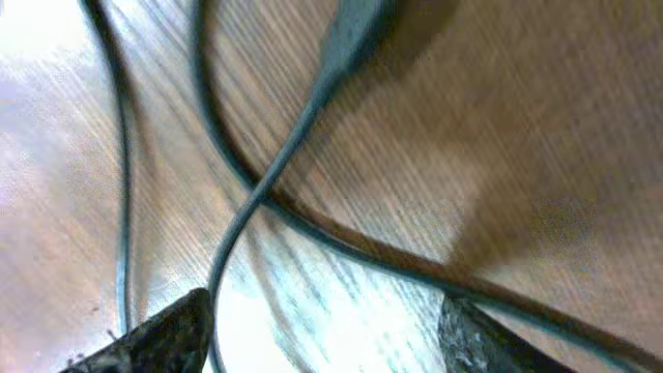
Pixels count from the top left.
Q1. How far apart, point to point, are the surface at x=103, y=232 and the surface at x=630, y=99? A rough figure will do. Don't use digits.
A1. seventeen centimetres

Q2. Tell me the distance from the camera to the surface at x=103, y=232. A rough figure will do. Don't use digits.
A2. thirteen centimetres

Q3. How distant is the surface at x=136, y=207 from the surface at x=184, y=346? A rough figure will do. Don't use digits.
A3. six centimetres

